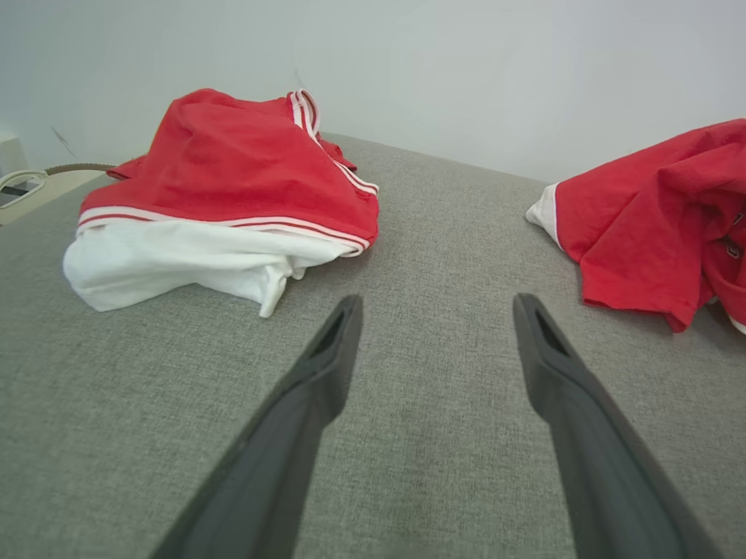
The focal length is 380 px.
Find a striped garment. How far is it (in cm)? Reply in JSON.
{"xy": [239, 179], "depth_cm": 21.7}
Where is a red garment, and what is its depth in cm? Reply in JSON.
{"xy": [712, 217], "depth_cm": 23.4}
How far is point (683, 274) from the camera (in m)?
0.237
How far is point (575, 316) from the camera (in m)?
0.238
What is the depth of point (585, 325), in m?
0.234
